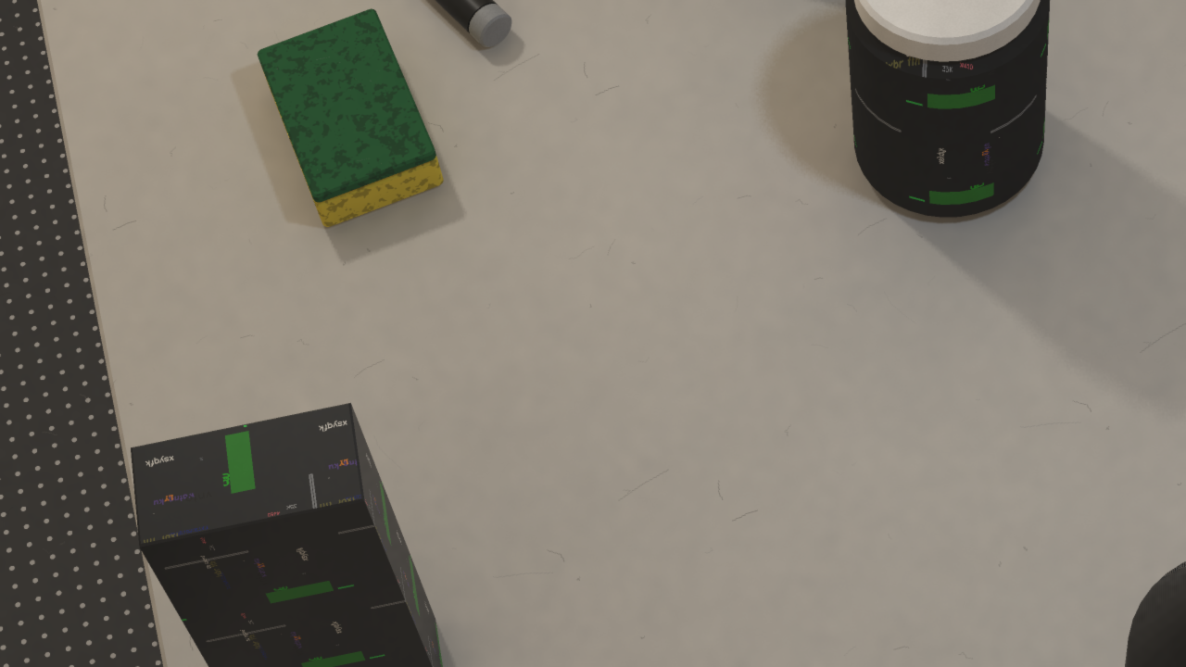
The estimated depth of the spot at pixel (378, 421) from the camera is 116.7 centimeters.
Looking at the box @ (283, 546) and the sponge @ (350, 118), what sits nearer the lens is the box.
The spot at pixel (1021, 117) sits 113.4 centimeters from the camera.
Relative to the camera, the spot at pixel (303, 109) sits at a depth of 122.1 centimeters.
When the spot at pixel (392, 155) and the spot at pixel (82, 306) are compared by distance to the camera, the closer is the spot at pixel (392, 155).
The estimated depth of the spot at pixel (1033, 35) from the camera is 109.7 centimeters.
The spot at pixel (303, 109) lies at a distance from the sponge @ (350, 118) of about 2.2 centimeters.
